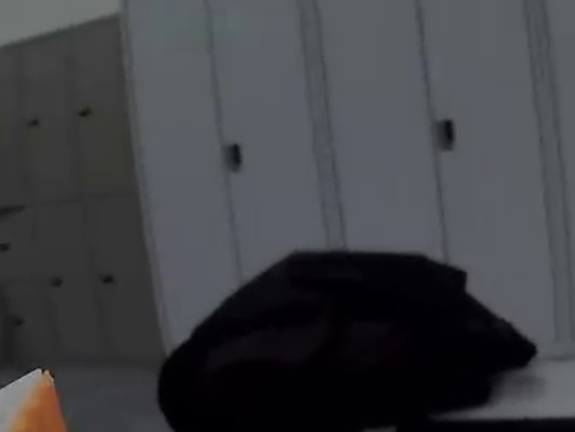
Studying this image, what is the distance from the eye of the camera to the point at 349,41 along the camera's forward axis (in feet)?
11.818

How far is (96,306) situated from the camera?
425.1 centimetres

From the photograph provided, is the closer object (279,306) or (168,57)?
(279,306)

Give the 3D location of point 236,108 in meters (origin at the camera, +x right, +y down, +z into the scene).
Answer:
(-0.237, -0.489, 3.798)

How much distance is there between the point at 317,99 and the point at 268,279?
2652 millimetres

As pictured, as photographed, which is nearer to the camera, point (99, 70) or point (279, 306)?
point (279, 306)

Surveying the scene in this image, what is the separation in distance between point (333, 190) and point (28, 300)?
1.892 metres

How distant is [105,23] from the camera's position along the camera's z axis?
4009 millimetres

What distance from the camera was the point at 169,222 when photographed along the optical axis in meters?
4.000

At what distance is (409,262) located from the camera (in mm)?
1080

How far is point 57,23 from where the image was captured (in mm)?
4273

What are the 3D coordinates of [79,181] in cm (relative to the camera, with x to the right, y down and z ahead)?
(-107.6, -18.3, 417.7)

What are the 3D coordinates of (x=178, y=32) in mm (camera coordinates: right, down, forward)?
(-529, -869, 3854)

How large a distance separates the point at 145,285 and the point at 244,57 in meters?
1.234

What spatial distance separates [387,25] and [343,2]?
8.92 inches

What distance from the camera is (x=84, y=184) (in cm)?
416.5

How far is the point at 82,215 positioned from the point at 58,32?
96.8cm

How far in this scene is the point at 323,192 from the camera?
3714mm

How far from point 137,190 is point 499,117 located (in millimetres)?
1767

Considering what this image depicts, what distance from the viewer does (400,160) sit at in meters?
3.599

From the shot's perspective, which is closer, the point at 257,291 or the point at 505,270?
the point at 257,291
